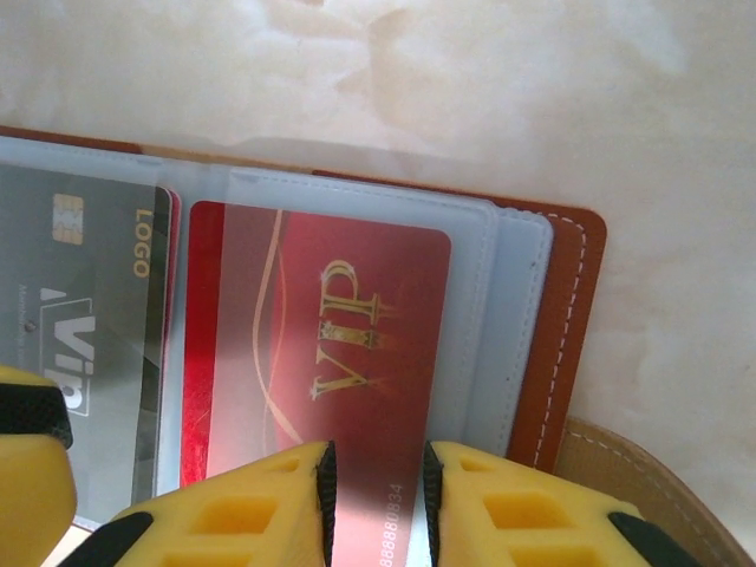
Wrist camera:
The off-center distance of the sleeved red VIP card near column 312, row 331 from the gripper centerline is 14 millimeters left.
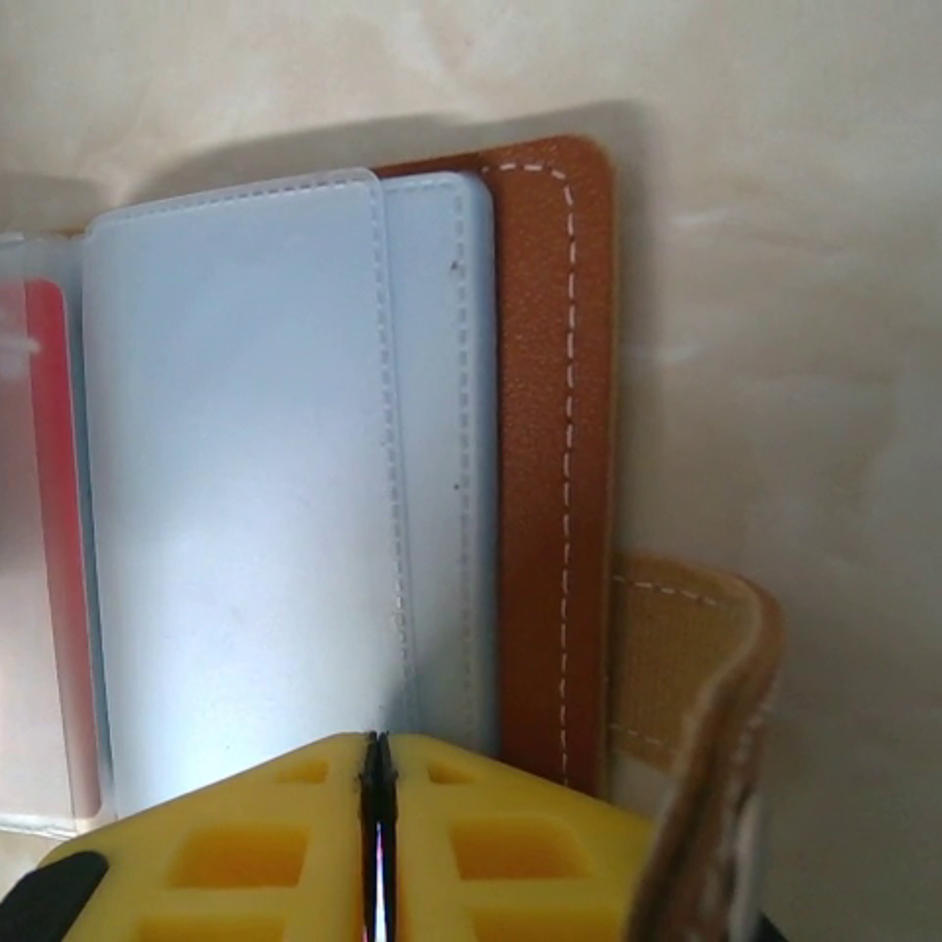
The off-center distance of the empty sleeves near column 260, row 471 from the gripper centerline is 15 millimeters left.
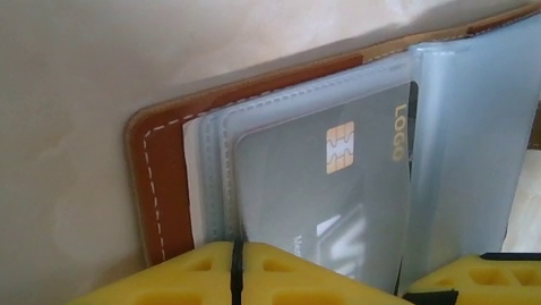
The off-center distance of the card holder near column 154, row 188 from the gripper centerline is 15 millimeters left.
